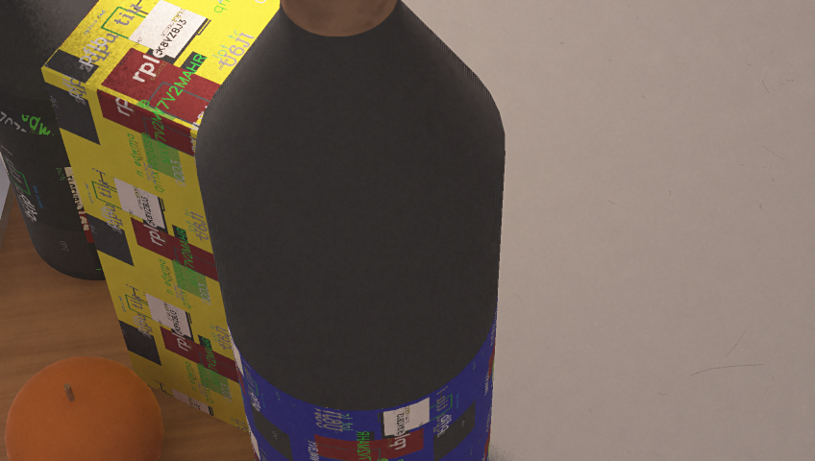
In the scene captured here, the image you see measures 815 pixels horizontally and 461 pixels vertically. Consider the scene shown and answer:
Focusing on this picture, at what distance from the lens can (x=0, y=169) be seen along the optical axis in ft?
2.433

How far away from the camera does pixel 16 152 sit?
0.645m

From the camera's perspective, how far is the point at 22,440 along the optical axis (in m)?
0.622

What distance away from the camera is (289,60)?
419 millimetres

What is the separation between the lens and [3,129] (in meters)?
0.636

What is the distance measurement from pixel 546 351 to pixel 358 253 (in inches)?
10.66

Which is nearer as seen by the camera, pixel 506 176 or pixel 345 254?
pixel 345 254

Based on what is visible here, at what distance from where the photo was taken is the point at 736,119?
765 mm

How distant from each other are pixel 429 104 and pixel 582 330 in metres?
0.289

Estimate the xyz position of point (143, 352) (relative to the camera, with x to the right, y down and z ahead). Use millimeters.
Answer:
(-106, 49, 664)

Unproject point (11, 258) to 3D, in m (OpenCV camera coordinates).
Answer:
(-0.175, 0.013, 0.726)

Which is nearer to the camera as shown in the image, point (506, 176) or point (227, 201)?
point (227, 201)

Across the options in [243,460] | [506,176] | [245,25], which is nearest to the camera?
[245,25]

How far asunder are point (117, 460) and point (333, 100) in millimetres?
252

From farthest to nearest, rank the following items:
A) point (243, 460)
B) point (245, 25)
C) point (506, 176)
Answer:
point (506, 176), point (243, 460), point (245, 25)

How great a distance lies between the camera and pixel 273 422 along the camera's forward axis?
53.5 cm

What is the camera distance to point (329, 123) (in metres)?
0.422

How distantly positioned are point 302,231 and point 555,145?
0.336 meters

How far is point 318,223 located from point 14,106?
0.750 ft

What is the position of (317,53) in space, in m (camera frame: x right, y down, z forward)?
(-0.022, -0.044, 0.412)

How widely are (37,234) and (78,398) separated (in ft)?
0.337

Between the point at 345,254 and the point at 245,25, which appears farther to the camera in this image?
the point at 245,25

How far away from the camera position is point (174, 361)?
0.655 metres
